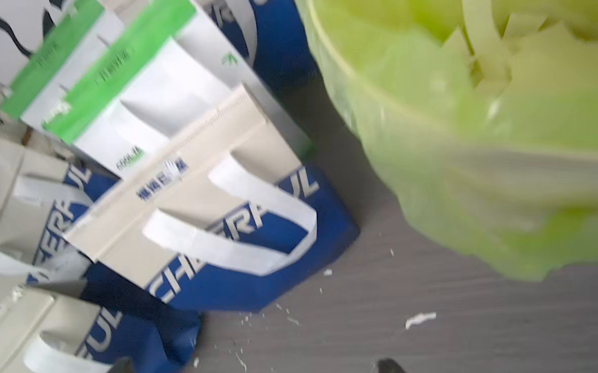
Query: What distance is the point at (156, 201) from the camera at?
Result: 27.8 cm
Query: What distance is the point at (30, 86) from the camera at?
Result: 43.0 cm
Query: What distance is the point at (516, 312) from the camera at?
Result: 34.9 cm
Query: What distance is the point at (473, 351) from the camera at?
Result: 35.3 cm
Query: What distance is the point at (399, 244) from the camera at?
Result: 41.1 cm
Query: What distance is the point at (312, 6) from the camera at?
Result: 16.8 cm
